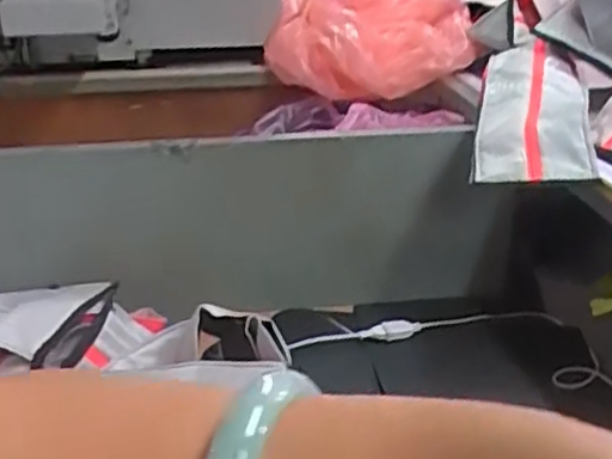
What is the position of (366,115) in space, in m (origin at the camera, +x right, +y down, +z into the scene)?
(0.088, -0.167, 1.136)

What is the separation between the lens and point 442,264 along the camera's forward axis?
1047mm

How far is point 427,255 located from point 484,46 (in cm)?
43.5

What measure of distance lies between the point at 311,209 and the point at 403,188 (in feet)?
0.426

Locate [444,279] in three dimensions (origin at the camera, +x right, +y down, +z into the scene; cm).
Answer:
(18.8, 6.8, 105.4)

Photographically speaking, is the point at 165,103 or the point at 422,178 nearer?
the point at 422,178

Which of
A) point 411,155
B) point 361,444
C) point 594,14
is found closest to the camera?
point 361,444

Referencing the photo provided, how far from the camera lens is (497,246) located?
1.064m

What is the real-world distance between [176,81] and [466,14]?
540mm

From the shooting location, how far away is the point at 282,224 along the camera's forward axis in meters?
1.088

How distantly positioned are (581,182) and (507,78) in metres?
0.233

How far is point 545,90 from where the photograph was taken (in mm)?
989

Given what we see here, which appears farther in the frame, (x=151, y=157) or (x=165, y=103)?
(x=165, y=103)

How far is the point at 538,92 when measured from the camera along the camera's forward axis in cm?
99.8

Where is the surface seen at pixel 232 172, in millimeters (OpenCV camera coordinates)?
(-92, -71, 979)

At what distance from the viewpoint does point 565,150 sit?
2.816 ft

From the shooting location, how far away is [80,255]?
3.700ft

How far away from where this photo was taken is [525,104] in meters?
0.994

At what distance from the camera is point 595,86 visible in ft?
3.456

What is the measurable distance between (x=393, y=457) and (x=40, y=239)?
36.81 inches

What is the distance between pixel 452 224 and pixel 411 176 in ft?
0.278

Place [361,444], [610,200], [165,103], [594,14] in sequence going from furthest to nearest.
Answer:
[165,103] → [594,14] → [610,200] → [361,444]
